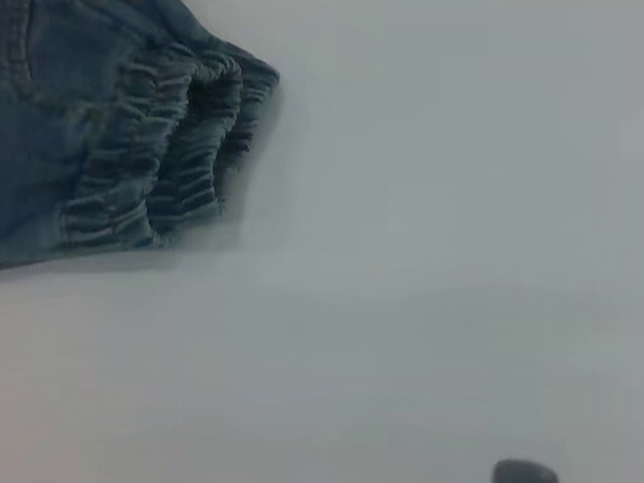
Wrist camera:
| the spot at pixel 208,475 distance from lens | 16.9 in |
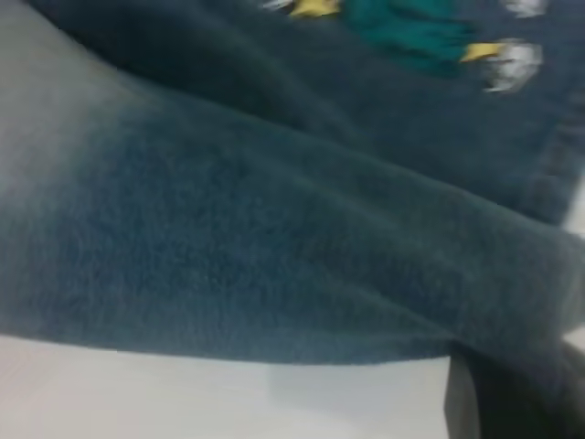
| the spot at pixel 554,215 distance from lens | 9.6 in |
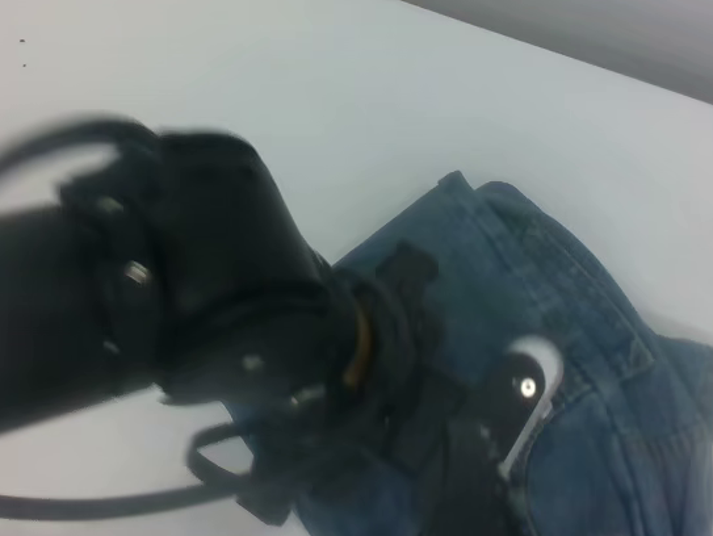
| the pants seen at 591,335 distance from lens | 17.9 in |
